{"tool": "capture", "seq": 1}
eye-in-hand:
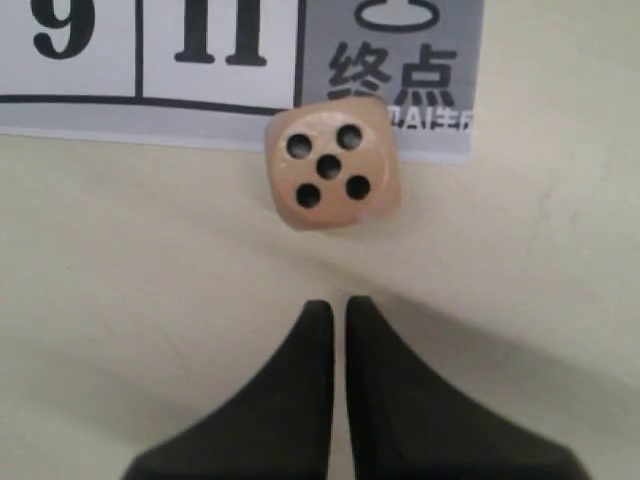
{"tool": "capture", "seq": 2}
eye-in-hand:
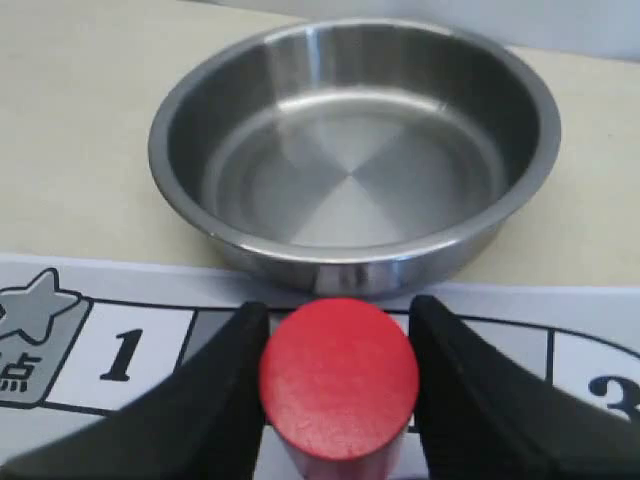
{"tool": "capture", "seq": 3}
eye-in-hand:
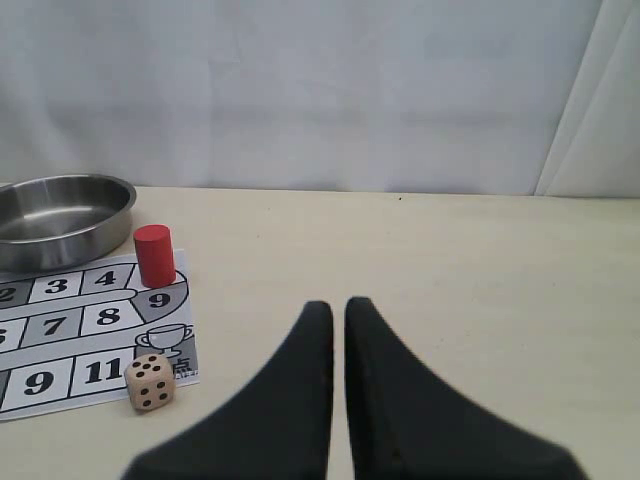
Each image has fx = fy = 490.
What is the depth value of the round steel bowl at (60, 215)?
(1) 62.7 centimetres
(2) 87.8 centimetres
1

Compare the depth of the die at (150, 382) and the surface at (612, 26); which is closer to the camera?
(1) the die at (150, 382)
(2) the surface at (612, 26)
1

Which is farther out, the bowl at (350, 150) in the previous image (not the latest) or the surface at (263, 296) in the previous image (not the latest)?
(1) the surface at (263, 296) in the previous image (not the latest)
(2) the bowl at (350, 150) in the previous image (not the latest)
2

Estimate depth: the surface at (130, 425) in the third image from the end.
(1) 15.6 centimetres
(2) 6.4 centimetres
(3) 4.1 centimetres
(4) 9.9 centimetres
1

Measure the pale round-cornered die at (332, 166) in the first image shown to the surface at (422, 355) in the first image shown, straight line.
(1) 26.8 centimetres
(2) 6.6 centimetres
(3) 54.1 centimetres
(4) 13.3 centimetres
2

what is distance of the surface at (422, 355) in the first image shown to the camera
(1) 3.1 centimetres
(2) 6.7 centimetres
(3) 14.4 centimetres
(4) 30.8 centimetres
3

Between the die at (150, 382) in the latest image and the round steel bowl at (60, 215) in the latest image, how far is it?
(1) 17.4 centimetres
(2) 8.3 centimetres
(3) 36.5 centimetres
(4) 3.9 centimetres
3

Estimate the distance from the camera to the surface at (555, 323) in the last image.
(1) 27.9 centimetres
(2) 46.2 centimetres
2

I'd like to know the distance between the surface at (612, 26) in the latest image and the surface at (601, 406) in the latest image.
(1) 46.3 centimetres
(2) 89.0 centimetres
1

